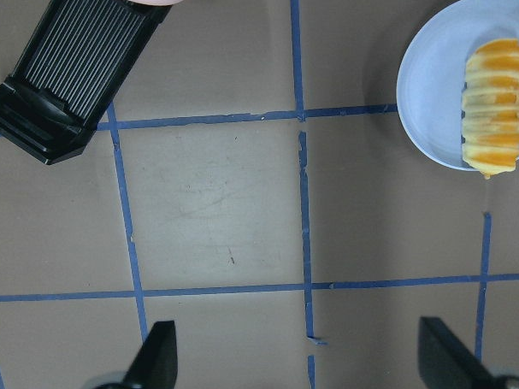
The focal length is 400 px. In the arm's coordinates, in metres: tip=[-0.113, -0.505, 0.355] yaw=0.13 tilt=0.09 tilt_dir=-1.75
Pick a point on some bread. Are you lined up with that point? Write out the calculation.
Bread: at (497, 108)
Going straight down, the gripper lands at: (282, 174)
Error right in the picture: about 0.236 m
Error up in the picture: about 0.080 m
Picture right, in the arm's axes = (cos(yaw), sin(yaw)) = (cos(0.13), sin(0.13)) = (0.992, 0.130)
Picture up, in the arm's axes = (-sin(yaw), cos(yaw)) = (-0.130, 0.992)
Move = error right * picture right + error up * picture up = 0.236 * (0.992, 0.130) + 0.080 * (-0.130, 0.992) = (0.224, 0.110) m
Goal = tip + move = (-0.113, -0.505) + (0.224, 0.110) = (0.111, -0.395) m
Distance to move = sqrt(0.224^2 + 0.110^2) = 0.250 m
Lined up (within 0.02 m)? 0.250 >= 0.02, so no
